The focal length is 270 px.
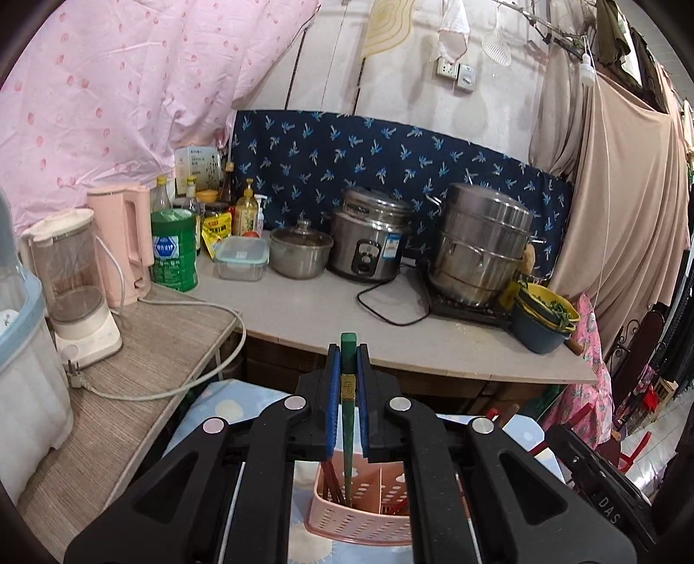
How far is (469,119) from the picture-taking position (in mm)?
885

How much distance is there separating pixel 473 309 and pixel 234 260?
0.666 metres

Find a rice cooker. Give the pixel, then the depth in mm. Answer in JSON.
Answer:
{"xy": [369, 234], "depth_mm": 734}

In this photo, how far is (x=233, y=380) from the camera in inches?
17.06

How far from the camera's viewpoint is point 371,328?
1.989 feet

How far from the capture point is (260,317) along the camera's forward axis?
0.557 m

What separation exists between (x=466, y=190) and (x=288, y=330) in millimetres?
562

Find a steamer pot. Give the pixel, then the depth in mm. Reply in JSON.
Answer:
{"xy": [482, 243], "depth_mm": 622}

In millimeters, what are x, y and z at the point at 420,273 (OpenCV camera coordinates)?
(259, -29, 936)

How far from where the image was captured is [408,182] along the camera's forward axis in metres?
0.920

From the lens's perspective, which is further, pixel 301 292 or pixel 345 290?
pixel 345 290

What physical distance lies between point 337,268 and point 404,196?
1.288 ft

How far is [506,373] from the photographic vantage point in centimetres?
52.6

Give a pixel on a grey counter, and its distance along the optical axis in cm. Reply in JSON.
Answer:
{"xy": [304, 304], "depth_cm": 64.4}

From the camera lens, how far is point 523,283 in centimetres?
68.7

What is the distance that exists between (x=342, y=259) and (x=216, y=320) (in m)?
0.420

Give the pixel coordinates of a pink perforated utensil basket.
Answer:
(369,521)

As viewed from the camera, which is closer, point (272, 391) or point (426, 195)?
point (272, 391)

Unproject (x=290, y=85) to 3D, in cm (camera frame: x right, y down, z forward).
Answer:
(-24.0, -82.4, 88.2)

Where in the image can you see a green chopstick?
[348,417]

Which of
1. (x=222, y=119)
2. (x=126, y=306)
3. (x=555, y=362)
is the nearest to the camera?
(x=126, y=306)

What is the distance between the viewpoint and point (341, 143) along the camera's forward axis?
0.886 metres

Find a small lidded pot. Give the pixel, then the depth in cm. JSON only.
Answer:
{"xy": [299, 252], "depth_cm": 71.7}
